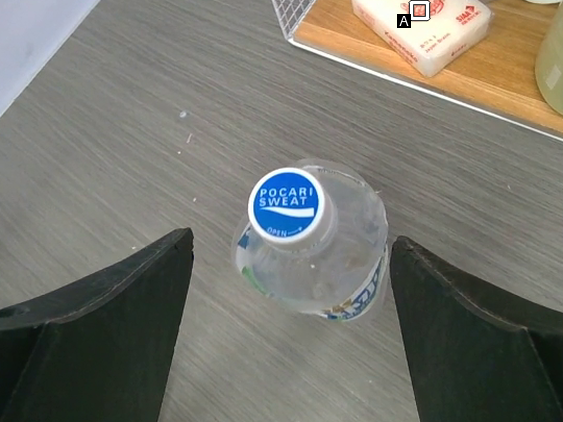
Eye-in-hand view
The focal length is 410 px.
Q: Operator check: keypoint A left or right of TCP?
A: I'm going with right.
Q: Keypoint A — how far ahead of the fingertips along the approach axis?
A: About 26.2 cm along the axis.
